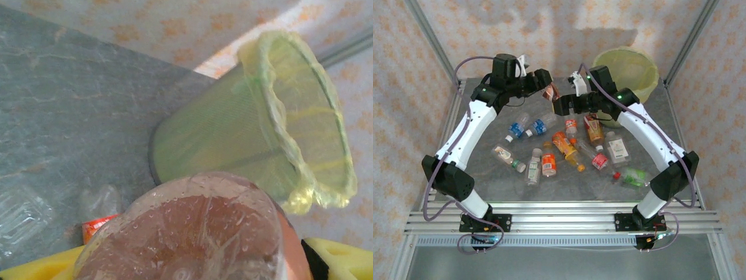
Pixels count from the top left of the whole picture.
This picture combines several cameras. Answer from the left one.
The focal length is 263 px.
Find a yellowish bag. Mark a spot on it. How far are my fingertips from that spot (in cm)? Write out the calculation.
Where the fingertips would meet: at (213, 246), depth ≈ 9.4 cm
Yellowish bag: at (299, 122), depth ≈ 51.8 cm
Ahead = object depth - fingertip depth = 51.8 - 9.4 = 42.4 cm
Right of the fingertips ≈ 17.7 cm
Down from the fingertips ≈ -8.8 cm
Straight-line distance = √(ahead² + right² + down²) = √(42.4² + 17.7² + (-8.8)²) = 46.8 cm
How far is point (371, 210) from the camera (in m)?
0.646
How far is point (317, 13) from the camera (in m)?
0.549
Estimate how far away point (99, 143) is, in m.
0.434
